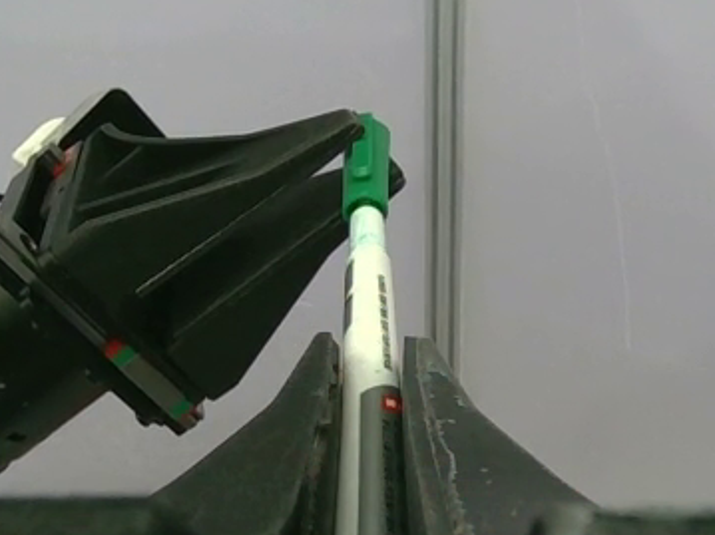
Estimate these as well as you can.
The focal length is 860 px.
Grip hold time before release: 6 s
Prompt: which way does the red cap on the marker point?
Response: The cap is green, not red, and it points up.

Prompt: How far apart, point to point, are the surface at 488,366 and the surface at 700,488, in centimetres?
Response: About 26.3 cm

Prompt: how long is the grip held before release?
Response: 6 s

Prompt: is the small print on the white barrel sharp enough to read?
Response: No, the image is too soft to make out the small print.

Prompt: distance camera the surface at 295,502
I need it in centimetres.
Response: About 8.0 cm

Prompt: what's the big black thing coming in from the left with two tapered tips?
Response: It's another robot gripper with two black fingers.

